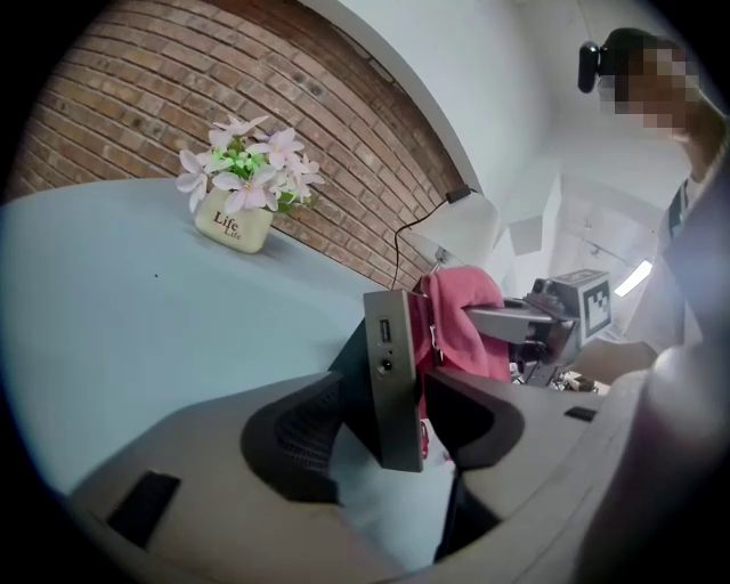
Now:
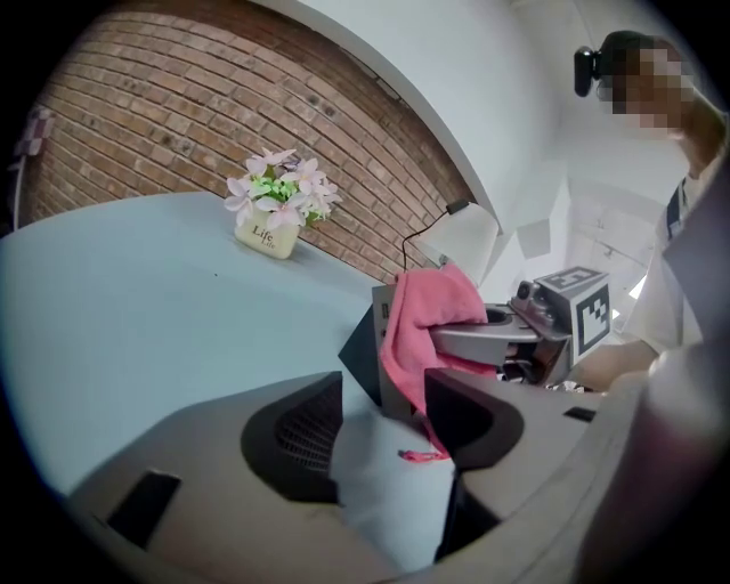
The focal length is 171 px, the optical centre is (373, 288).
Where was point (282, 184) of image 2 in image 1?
[248, 157]
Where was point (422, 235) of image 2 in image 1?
[415, 227]
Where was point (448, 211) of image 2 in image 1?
[448, 200]
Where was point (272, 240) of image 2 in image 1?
[237, 229]
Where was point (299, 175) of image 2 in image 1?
[271, 147]
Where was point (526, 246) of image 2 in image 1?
[517, 243]
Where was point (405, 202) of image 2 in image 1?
[395, 192]
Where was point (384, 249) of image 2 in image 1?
[373, 243]
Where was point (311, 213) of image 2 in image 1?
[285, 194]
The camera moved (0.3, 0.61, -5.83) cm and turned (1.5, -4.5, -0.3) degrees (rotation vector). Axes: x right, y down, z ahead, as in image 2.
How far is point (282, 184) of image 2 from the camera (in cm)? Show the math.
Match in image 1: (248, 157)
Lens distortion: too large to triangulate
Estimated depth: about 22.4 cm
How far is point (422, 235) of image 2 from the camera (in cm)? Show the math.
Match in image 1: (415, 227)
Lens distortion: small
Corrected for the turn = (415, 227) rotated by (-1.5, 4.5, 0.3) degrees = (429, 231)
Shift in x = 429 - 422 = 7 px, too small to triangulate
Estimated depth: about 40.4 cm
